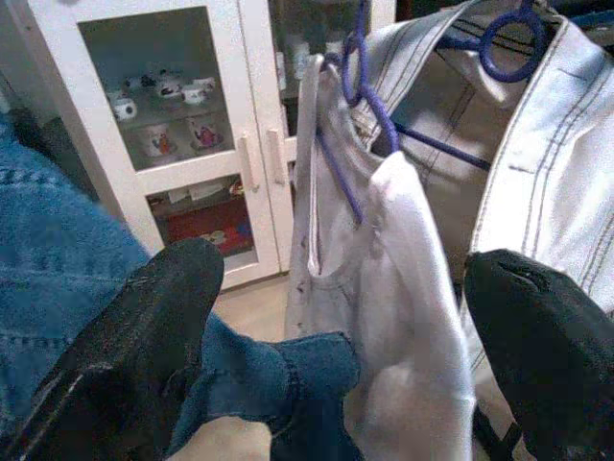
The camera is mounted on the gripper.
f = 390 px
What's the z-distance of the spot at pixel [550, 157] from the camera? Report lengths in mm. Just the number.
192
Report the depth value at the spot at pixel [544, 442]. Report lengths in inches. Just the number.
2.9
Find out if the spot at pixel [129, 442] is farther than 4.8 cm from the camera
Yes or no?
Yes
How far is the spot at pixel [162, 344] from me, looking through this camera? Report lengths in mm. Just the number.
69
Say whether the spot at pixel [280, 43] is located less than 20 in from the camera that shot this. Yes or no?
No
